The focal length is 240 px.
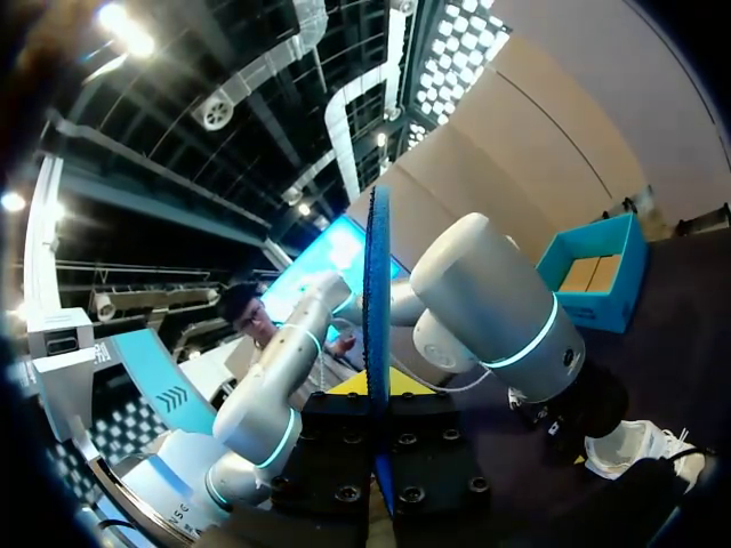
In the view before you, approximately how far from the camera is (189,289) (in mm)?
4811

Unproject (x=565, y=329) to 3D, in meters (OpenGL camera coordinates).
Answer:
(0.168, -0.044, -0.169)

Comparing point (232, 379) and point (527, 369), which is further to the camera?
point (232, 379)

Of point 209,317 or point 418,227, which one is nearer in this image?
point 418,227

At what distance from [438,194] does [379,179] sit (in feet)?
1.76

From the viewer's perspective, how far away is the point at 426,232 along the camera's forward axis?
2037mm

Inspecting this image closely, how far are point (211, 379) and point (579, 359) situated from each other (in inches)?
132.80

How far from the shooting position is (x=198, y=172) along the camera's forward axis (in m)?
3.31

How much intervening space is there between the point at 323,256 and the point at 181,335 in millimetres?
5974

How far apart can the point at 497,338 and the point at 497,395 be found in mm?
597

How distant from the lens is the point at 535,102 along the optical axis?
1.31 m

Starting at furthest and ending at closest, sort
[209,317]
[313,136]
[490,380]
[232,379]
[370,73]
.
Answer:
[209,317] → [313,136] → [370,73] → [232,379] → [490,380]

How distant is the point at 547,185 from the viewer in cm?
181.8

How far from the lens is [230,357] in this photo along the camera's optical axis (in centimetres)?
225.8

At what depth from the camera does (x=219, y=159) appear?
354.5cm

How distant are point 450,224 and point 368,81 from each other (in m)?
4.07

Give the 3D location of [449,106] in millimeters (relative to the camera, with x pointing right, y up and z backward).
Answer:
(1549, 3981, -4290)

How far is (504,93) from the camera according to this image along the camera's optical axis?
1.43 m

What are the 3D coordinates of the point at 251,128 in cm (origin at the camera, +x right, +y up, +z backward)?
(-259.3, 304.8, -358.1)

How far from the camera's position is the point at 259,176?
489.2cm

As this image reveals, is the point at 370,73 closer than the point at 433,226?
No

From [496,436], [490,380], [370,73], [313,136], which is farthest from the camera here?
[313,136]

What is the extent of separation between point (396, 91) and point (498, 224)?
4846 mm
